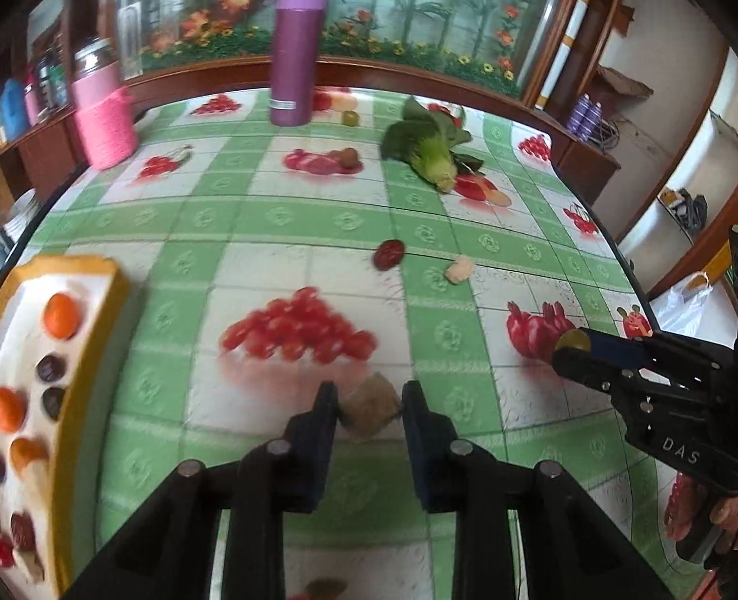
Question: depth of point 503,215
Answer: 30.7 cm

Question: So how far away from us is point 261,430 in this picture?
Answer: 14.0 cm

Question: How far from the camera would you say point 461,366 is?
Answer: 18.6 cm

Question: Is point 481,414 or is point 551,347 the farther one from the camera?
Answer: Point 551,347

